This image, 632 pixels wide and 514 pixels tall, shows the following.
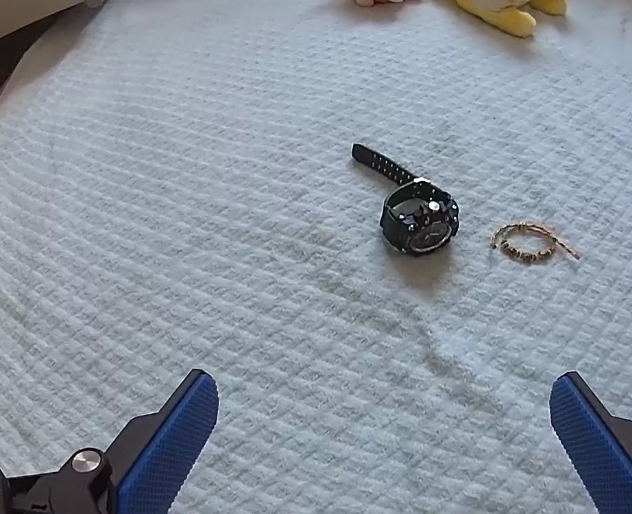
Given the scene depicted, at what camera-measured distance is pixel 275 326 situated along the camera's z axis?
1.111 ft

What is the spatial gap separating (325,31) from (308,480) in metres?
0.56

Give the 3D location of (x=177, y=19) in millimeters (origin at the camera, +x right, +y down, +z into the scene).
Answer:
(-251, -397, 609)

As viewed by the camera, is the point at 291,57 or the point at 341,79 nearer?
the point at 341,79

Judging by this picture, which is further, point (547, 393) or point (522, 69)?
point (522, 69)

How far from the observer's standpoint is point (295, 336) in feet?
1.10

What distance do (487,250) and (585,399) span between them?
29.1 centimetres

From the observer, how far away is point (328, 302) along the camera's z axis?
1.136ft

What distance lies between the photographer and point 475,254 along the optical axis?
0.36 meters

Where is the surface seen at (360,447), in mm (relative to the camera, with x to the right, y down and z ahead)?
(29, 140, 286)

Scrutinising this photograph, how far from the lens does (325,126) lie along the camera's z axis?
444 millimetres

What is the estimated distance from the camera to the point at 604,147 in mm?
419

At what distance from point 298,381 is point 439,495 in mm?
138

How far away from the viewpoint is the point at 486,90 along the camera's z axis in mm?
470

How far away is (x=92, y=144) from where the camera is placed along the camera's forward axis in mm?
465

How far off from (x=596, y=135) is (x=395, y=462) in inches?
17.77

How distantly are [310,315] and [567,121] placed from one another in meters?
0.40

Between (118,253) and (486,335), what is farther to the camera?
(118,253)

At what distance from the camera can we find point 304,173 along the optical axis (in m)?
0.41

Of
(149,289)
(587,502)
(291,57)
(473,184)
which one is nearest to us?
(587,502)

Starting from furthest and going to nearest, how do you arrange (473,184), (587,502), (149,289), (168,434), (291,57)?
(291,57)
(473,184)
(149,289)
(587,502)
(168,434)

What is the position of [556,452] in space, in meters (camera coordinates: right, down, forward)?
(0.180, 0.154, 0.261)

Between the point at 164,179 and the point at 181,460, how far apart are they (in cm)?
38.0
